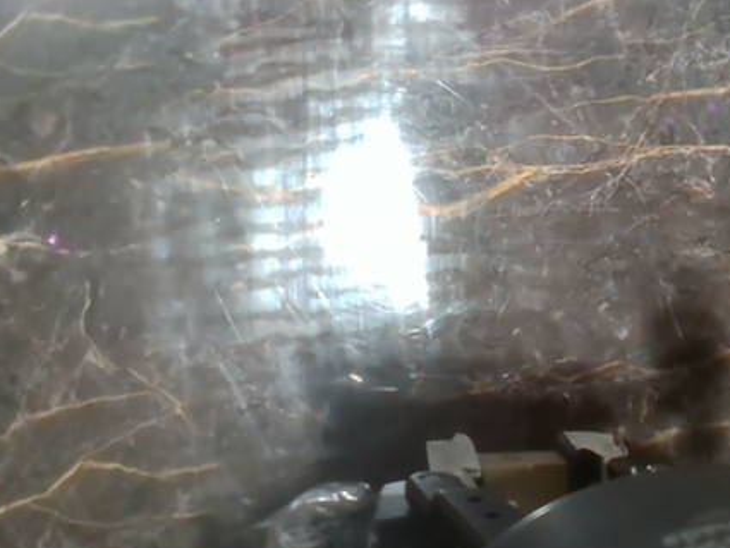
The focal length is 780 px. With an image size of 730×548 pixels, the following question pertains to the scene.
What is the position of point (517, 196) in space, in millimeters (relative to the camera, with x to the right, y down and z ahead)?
(51, -26, 257)

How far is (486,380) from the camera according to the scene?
10.02 inches

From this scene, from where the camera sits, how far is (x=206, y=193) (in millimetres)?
255

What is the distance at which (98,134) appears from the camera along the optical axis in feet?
0.839

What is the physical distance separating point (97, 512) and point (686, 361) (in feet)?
0.651

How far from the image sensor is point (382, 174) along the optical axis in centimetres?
25.6

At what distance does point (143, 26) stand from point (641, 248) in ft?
0.587

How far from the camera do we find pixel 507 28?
0.258m

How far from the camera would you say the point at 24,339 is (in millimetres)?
253

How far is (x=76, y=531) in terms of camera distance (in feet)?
0.827

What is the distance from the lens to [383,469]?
253mm

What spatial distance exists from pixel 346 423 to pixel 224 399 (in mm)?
40

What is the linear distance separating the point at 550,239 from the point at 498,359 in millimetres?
43

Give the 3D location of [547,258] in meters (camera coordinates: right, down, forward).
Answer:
(0.060, -0.005, 0.256)

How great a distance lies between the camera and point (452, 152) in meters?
0.257

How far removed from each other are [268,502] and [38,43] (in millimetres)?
167

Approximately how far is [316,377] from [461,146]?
9.0cm

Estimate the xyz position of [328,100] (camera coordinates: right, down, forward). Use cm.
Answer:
(-1.2, -5.7, 25.7)
